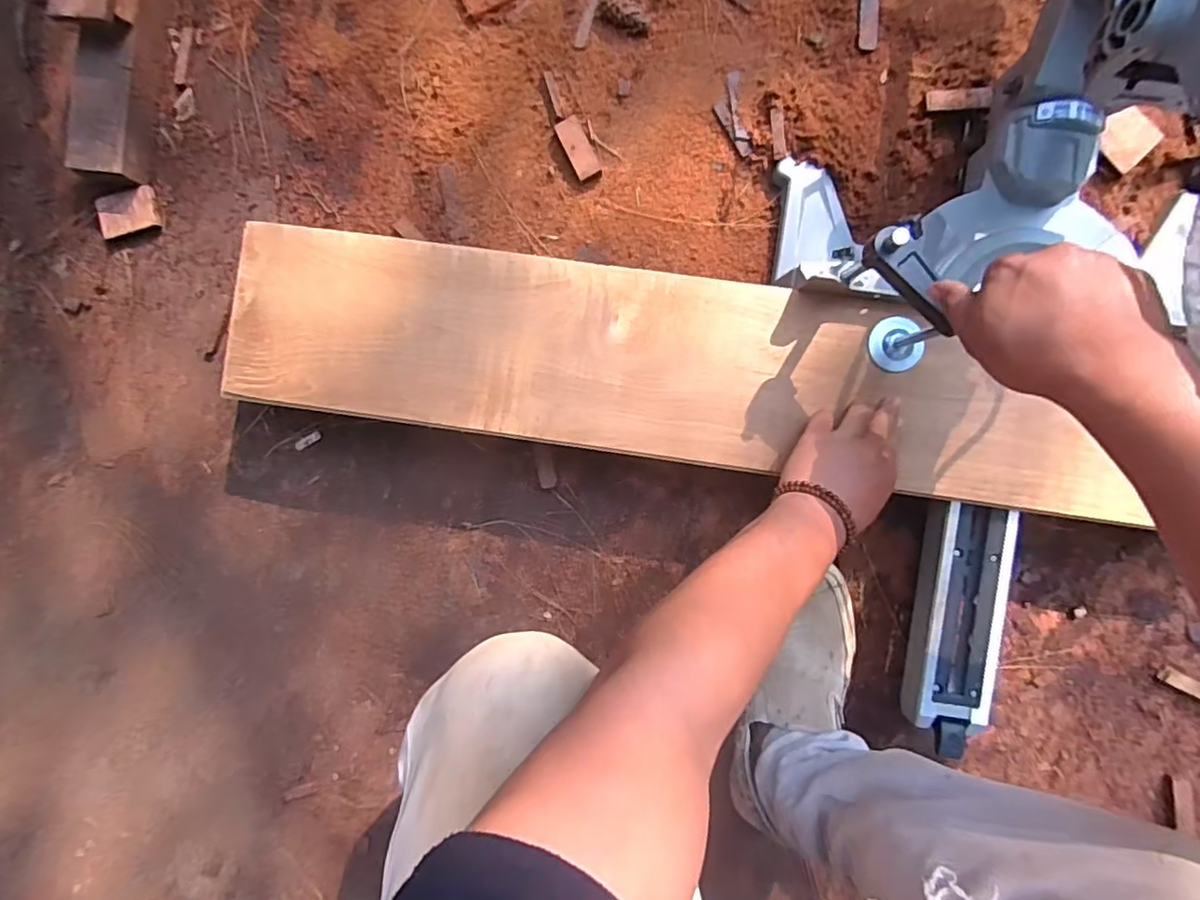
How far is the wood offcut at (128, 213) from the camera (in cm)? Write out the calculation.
Endpoints: (97, 221), (157, 205)
True size ≈ 7.2 cm
Size in pixels = √((157 - 97)² + (221 - 205)²) = 62 px
Focal length ≈ 580 px
Depth = focal length · true size / size in pixels = 580 · 7.2 / 62 = 67.4 cm
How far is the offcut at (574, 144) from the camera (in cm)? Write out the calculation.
Endpoints: (564, 119), (592, 177)
True size ≈ 7.1 cm
Size in pixels = √((592 - 564)² + (177 - 119)²) = 64 px
Depth = focal length · true size / size in pixels = 580 · 7.1 / 64 = 64.3 cm
